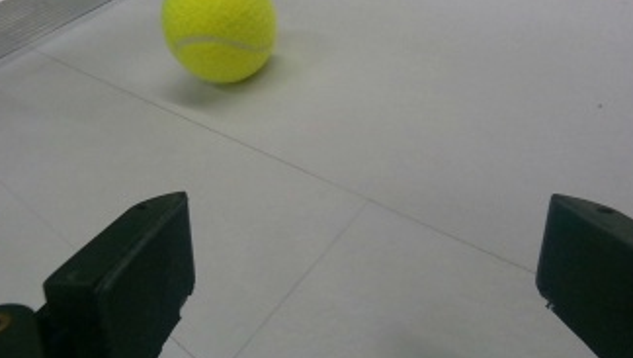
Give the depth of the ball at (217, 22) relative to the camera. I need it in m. The camera is 0.232m from the ball at (217, 22).
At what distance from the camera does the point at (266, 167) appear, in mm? About 214mm from the camera.
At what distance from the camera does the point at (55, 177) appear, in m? About 0.239m.
